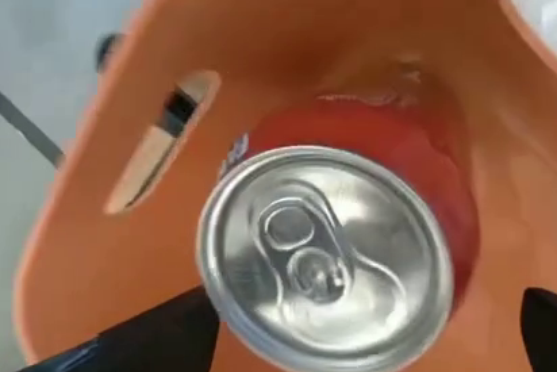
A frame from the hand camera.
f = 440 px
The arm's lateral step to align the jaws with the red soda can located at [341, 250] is 0.5 centimetres left.
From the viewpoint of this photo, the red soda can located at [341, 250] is 9.2 centimetres away.
